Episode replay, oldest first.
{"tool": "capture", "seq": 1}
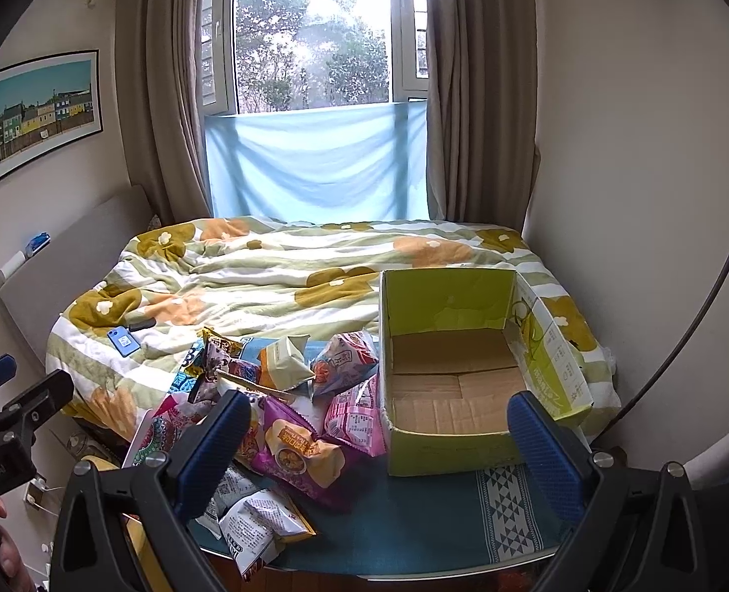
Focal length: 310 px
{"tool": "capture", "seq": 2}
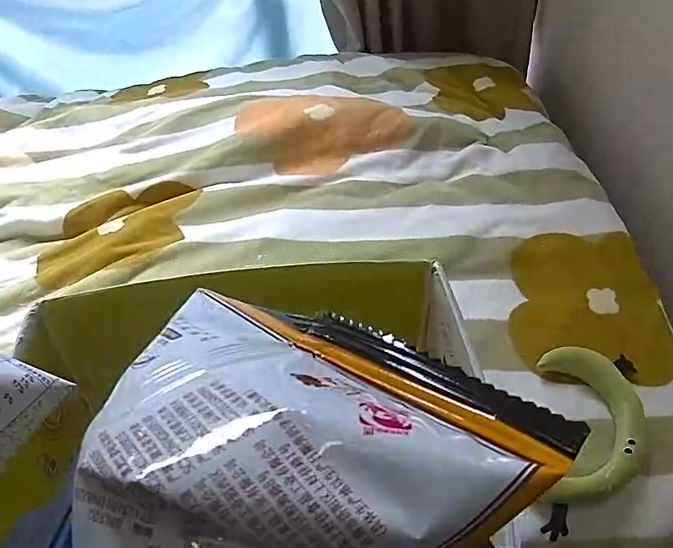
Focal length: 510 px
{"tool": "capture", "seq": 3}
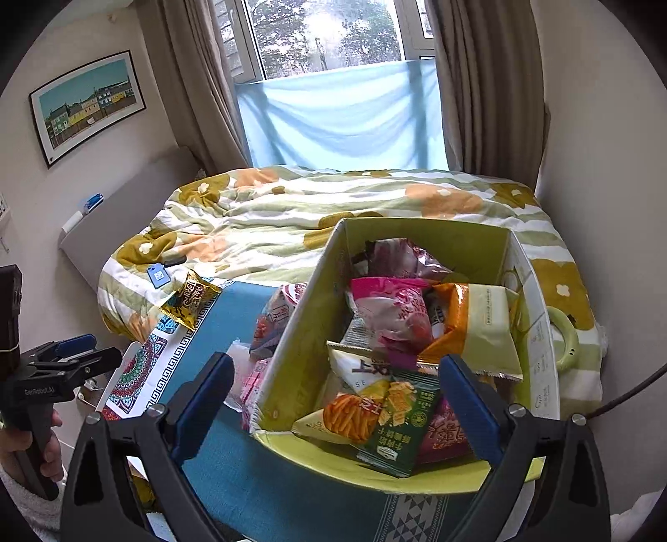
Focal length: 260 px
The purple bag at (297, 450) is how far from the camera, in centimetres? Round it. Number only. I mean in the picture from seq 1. 27
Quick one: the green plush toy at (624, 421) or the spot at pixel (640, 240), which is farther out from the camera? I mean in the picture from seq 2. spot at pixel (640, 240)
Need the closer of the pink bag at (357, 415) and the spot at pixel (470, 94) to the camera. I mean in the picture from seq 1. pink bag at (357, 415)
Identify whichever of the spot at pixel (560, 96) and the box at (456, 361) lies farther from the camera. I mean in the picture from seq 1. spot at pixel (560, 96)
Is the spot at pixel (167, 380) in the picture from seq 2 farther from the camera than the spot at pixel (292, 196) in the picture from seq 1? No.
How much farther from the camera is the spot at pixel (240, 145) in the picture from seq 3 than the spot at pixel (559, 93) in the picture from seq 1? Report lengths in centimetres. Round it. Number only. 43
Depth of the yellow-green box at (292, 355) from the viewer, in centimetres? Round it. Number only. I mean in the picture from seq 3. 22
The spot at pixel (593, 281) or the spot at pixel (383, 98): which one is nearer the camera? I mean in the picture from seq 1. spot at pixel (593, 281)
